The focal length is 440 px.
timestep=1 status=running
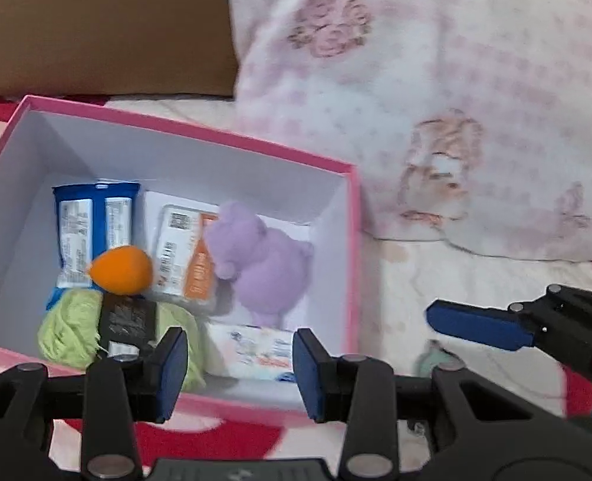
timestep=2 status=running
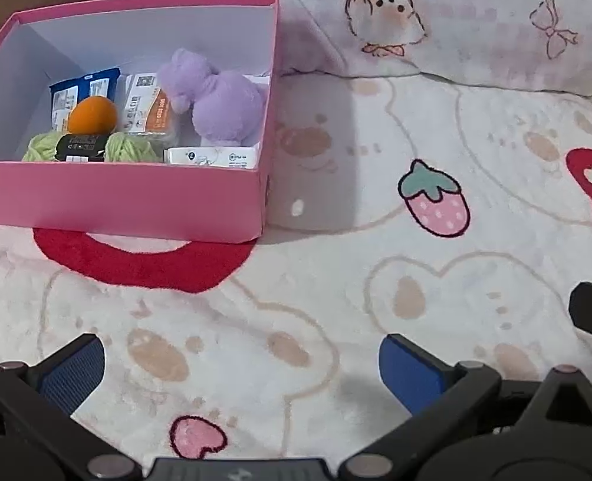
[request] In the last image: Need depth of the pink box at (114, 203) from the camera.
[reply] approximately 0.310 m
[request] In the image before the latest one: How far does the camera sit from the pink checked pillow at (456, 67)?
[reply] approximately 0.385 m
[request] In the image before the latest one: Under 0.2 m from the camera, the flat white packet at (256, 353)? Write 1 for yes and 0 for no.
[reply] 0
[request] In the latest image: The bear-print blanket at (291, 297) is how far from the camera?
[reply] approximately 0.342 m
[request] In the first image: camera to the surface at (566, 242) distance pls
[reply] approximately 0.505 m
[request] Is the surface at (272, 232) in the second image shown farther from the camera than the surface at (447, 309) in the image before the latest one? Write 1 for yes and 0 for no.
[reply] 1
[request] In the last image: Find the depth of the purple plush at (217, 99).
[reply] approximately 0.380 m
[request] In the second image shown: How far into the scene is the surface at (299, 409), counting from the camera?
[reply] approximately 0.294 m
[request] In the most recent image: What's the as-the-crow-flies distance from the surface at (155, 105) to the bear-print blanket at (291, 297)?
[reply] approximately 0.218 m
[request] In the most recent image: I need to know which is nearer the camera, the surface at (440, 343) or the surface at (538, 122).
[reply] the surface at (440, 343)
